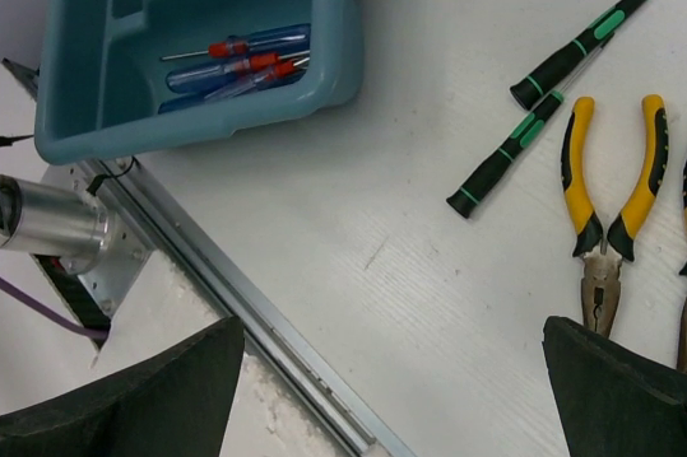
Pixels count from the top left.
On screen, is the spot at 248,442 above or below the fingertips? below
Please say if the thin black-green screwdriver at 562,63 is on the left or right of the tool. right
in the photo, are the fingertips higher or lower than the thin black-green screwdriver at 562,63 lower
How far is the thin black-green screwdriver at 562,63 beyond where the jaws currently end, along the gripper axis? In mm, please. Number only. 212
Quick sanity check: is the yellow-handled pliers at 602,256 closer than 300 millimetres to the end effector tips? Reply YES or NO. YES
